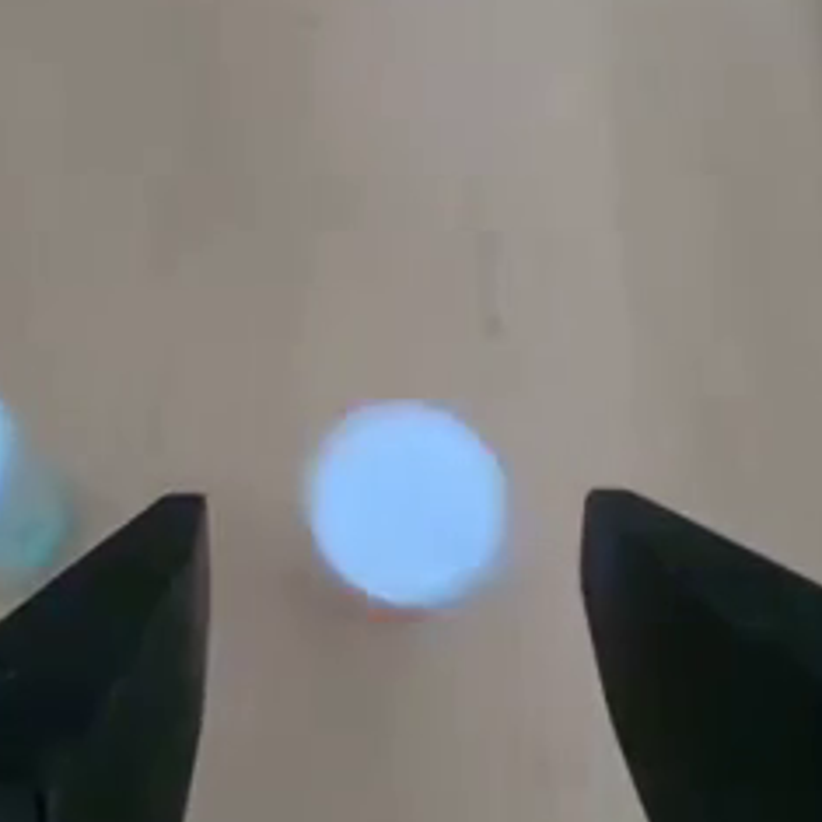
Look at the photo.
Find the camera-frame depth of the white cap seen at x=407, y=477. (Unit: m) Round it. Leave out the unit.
0.15
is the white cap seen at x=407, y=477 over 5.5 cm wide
No
